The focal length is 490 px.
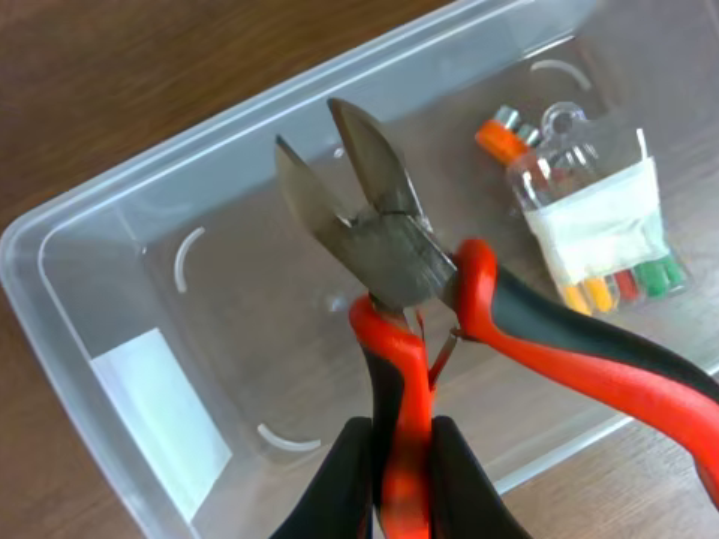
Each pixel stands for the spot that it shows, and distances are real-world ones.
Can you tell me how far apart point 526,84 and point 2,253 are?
27.3cm

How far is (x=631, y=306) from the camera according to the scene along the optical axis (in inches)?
11.65

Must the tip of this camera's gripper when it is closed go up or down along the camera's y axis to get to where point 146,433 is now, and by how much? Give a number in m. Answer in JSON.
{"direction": "down", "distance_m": 0.037}

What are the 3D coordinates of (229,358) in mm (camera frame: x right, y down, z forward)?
(-76, 53, 296)

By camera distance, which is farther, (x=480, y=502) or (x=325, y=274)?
(x=325, y=274)

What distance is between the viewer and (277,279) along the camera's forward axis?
0.293m

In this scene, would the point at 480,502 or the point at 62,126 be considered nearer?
the point at 480,502

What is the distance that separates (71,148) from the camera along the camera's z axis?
287 millimetres

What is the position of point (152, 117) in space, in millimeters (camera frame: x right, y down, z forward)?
(-117, -86, 286)

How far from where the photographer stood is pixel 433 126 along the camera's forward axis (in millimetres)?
287

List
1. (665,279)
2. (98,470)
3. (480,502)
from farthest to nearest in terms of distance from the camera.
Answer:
(98,470) → (665,279) → (480,502)

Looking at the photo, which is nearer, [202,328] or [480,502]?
[480,502]

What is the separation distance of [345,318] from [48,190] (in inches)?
7.13

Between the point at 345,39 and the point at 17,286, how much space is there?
8.08 inches

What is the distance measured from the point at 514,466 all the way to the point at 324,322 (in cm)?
15.3

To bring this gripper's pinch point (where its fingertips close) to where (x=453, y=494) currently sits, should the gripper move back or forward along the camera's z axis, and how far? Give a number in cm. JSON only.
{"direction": "back", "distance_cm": 3.2}

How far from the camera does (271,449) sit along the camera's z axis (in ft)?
0.984

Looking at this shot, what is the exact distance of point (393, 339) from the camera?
0.085 metres

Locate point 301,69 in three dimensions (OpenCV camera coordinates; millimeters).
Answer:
(-33, -116, 285)

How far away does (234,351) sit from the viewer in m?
0.295

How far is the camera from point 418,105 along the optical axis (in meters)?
0.284

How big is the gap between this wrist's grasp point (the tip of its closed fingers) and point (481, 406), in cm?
22.2

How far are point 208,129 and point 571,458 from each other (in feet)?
0.936

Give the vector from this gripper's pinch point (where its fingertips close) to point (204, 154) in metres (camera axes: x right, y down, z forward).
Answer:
(-0.070, -0.080, 0.106)

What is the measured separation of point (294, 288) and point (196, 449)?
10.0 cm

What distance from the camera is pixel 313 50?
0.284m

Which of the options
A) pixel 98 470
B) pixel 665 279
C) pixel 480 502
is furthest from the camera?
pixel 98 470
